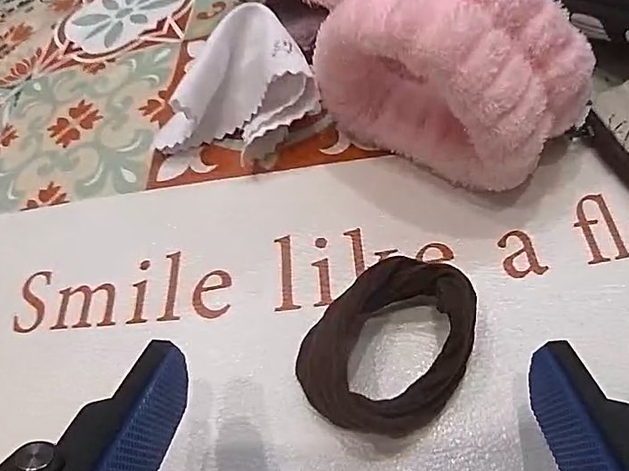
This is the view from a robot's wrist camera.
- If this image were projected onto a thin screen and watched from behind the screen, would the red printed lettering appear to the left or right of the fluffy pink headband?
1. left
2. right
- 2
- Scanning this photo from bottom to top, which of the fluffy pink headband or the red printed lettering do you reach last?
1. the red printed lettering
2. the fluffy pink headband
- 2
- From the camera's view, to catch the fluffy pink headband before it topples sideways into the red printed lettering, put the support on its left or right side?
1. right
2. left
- 2
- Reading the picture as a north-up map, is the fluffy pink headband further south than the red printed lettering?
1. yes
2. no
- 2
